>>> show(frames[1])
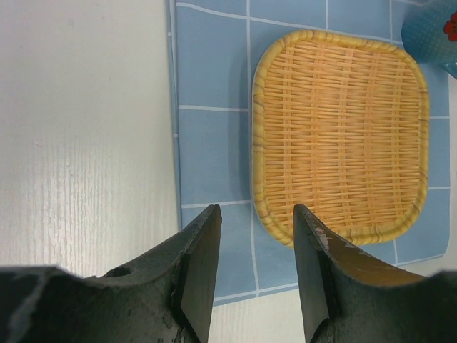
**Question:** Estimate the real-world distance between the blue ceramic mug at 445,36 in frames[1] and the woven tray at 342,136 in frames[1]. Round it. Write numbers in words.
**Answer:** thirteen centimetres

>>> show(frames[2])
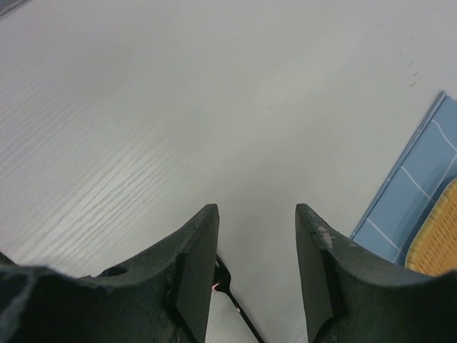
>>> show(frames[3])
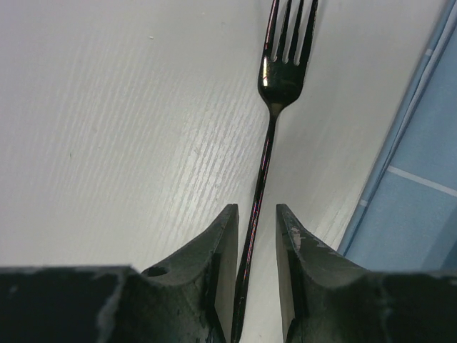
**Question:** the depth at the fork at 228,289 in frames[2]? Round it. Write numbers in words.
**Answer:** thirty-one centimetres

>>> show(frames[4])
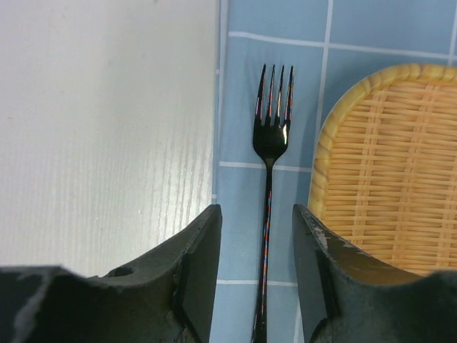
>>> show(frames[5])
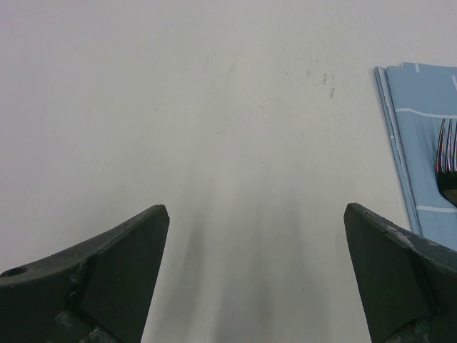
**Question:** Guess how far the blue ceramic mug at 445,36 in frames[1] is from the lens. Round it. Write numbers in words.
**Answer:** twenty-six centimetres

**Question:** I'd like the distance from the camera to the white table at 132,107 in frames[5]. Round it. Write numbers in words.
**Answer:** twenty-five centimetres

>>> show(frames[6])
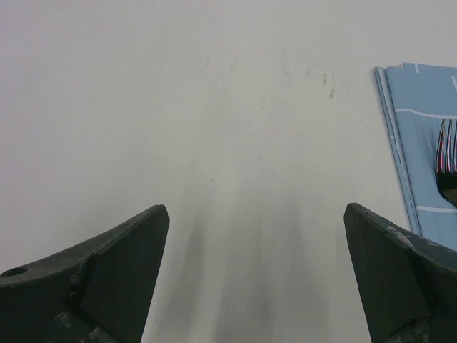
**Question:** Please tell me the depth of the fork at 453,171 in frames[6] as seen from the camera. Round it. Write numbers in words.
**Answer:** twenty-one centimetres

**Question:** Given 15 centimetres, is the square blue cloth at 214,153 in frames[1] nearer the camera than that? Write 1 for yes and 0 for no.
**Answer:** 0

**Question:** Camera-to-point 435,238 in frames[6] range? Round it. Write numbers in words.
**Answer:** nineteen centimetres

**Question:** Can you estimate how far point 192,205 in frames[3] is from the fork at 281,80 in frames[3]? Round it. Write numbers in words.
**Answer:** nine centimetres

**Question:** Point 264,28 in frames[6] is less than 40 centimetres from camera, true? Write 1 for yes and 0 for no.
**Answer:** 1

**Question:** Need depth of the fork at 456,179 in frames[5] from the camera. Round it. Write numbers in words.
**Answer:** twenty centimetres

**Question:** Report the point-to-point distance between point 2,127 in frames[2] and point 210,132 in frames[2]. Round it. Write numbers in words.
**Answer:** eighteen centimetres

